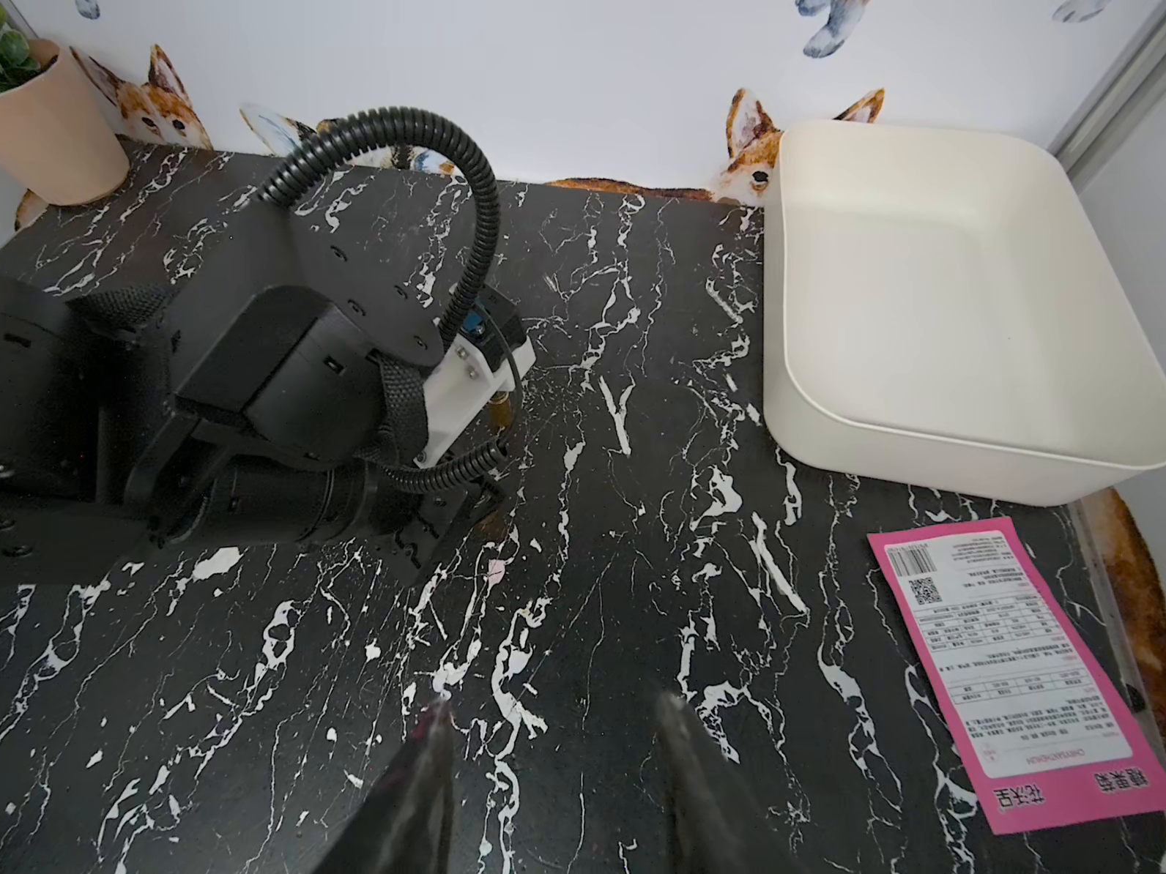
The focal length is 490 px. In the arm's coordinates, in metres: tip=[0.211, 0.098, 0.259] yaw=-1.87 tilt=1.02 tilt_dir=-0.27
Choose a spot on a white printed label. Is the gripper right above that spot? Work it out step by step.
White printed label: pixel (1027, 697)
Where the gripper would land: (581, 758)
Gap right in the image ~ 0.287 m
Gap up in the image ~ 0.033 m
Image right, in the arm's axes = (cos(yaw), sin(yaw)) = (cos(-1.87), sin(-1.87)) = (-0.295, -0.956)
Image up, in the arm's axes = (-sin(yaw), cos(yaw)) = (0.956, -0.295)
Move = gap right * image right + gap up * image up = 0.287 * (-0.295, -0.956) + 0.033 * (0.956, -0.295) = (-0.053, -0.284) m
Target = tip + move = (0.211, 0.098) + (-0.053, -0.284) = (0.158, -0.186) m
Length of the move = sqrt((-0.053)**2 + (-0.284)**2) = 0.289 m
Lined up (within 0.02 m)? 0.289 >= 0.02, so no
